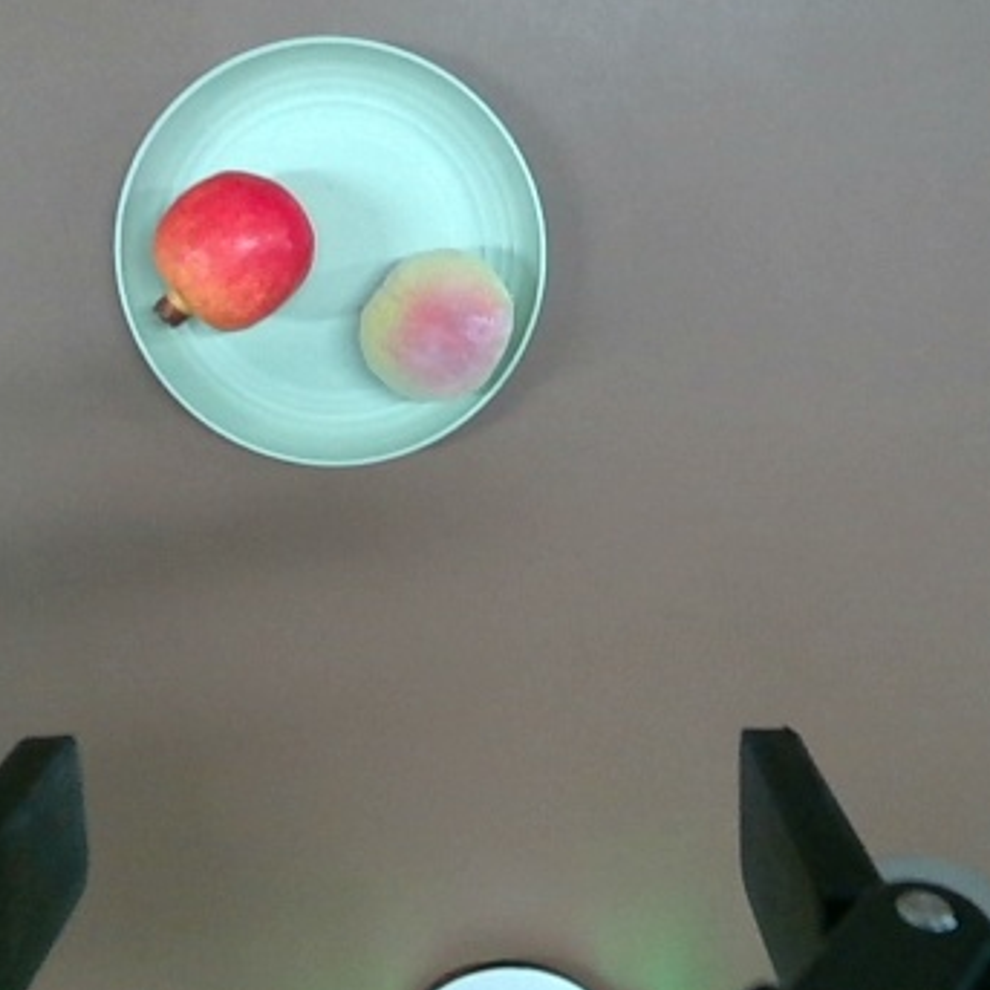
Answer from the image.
- tcp to the red apple at (x=232, y=246) along the approach axis, how far
Answer in m. Leave out the unit.
= 0.373
- How far should you strafe to line up with the red apple at (x=232, y=246)? Answer in m. Leave out the unit. Count right as positive.
= -0.105
- camera image wise should i go up or down to be aiming at the red apple at (x=232, y=246)
= up
